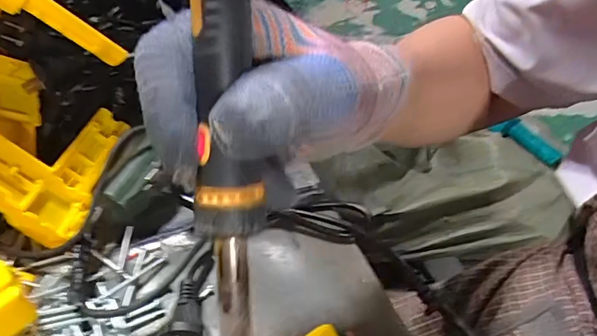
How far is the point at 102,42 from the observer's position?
0.382 metres

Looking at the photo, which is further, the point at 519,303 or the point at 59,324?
the point at 519,303

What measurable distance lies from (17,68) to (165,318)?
265mm

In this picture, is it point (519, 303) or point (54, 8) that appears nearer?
point (54, 8)

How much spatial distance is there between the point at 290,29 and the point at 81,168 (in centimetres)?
28.3

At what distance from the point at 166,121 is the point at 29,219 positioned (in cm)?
23.9

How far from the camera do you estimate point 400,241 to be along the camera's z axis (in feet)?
3.558

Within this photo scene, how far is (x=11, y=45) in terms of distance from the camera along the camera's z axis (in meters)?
0.379

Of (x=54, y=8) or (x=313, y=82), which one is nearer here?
(x=313, y=82)

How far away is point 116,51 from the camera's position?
15.51 inches

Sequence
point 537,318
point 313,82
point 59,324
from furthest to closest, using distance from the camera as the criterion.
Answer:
1. point 537,318
2. point 59,324
3. point 313,82

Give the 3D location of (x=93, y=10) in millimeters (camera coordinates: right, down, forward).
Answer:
(-212, -163, 449)

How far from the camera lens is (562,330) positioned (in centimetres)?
35.5

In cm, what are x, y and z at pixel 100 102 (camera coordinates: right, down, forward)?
(-20.0, -6.6, 44.1)

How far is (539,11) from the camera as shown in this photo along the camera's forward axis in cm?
30.5

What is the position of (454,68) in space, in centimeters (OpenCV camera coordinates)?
(9.5, -6.3, 31.6)

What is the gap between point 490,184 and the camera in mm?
1036

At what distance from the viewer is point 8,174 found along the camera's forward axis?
1.088ft

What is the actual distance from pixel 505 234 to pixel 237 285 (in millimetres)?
1020

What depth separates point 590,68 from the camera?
1.011ft

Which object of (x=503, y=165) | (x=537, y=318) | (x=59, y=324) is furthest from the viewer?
(x=503, y=165)

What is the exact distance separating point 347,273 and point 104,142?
0.250 m

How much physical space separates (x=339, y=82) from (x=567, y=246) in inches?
14.01
